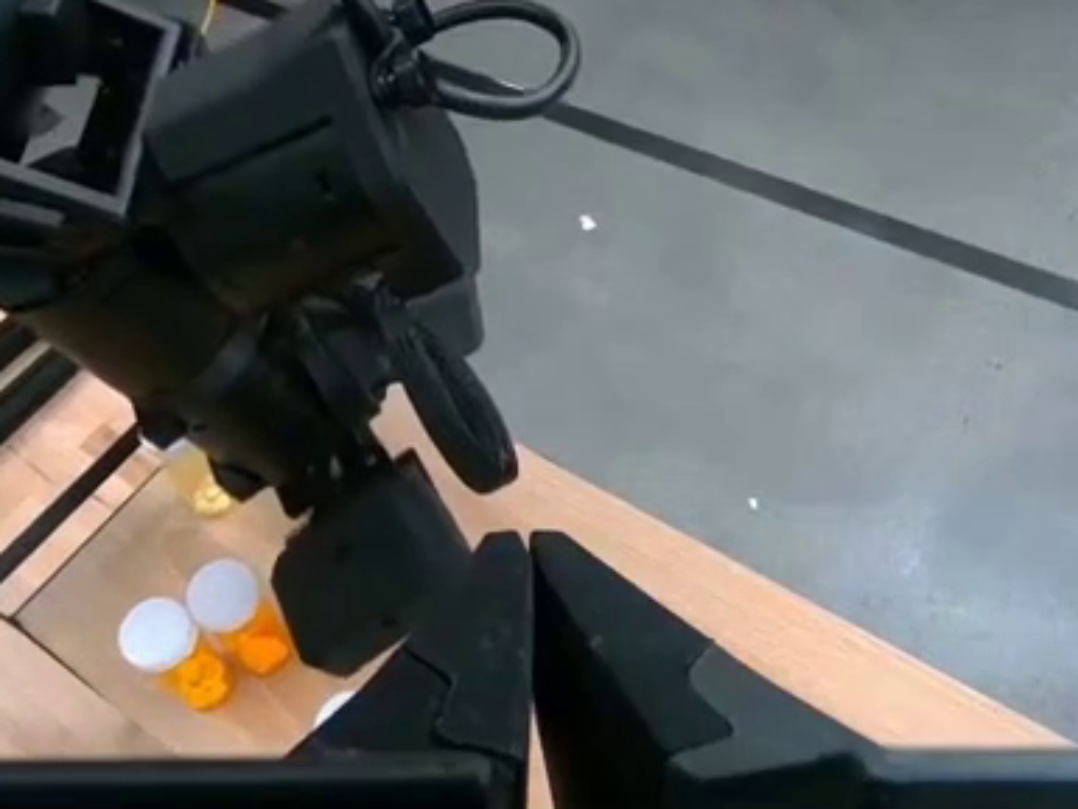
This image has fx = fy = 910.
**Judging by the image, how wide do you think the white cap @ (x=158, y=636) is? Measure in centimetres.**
2.6

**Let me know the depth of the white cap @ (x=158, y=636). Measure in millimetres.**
324

